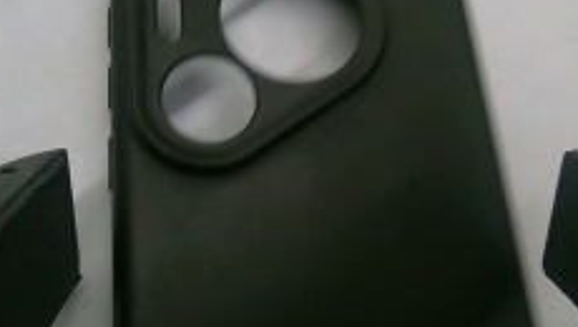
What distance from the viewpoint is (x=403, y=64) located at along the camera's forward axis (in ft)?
0.37

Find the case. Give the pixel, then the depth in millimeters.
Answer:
(312, 282), 97 millimeters

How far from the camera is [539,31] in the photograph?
13.8 cm

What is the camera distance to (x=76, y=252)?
0.10 meters

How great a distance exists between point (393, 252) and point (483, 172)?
0.02 metres

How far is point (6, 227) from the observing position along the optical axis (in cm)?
6.6

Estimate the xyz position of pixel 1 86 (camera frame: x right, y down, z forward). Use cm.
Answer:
(-5.9, -1.6, 10.7)

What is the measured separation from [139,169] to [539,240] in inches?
3.36

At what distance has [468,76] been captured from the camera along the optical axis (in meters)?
0.11

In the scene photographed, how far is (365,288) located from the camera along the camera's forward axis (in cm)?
9.9

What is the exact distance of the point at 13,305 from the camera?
68mm

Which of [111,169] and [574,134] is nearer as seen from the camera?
[111,169]

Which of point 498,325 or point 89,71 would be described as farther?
point 89,71

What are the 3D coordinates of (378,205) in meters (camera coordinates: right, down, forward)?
(0.017, 0.008, 0.104)

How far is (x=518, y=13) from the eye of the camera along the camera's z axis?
0.14 metres

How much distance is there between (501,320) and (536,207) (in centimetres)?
4.1

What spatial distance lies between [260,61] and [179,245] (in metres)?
0.05
